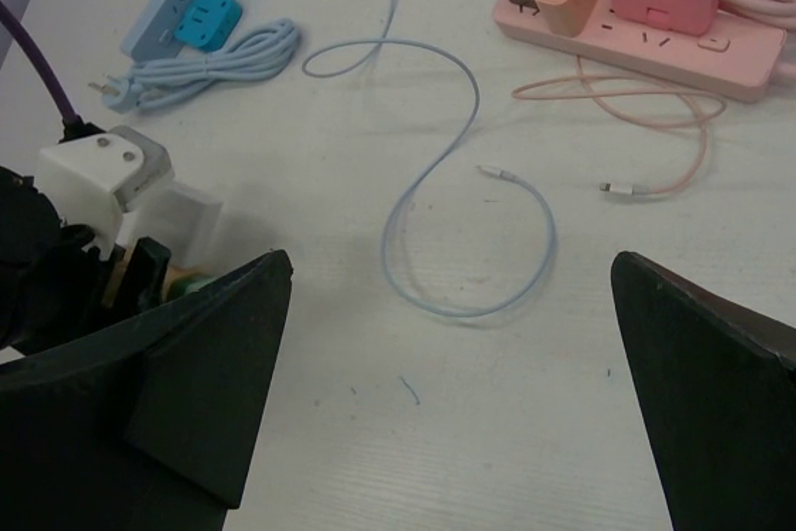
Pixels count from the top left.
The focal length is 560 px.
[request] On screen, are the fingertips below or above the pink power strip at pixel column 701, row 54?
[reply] below
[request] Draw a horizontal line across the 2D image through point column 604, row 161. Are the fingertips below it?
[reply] yes
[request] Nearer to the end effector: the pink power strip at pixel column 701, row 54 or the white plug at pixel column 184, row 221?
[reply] pink power strip
